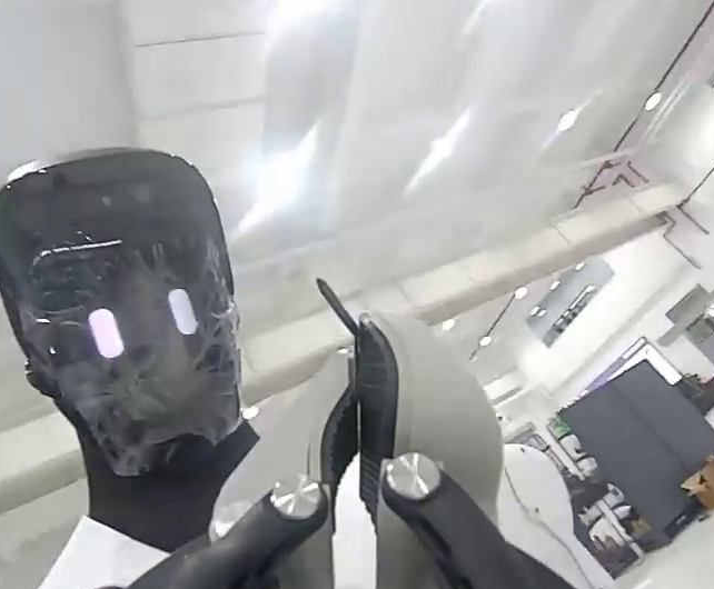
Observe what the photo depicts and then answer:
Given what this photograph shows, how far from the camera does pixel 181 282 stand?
37.6cm

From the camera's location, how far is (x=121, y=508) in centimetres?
35.2

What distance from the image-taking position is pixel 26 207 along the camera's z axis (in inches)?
13.33

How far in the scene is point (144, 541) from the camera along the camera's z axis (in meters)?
0.335

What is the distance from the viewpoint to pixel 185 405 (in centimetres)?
37.0

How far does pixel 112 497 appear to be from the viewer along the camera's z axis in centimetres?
35.9
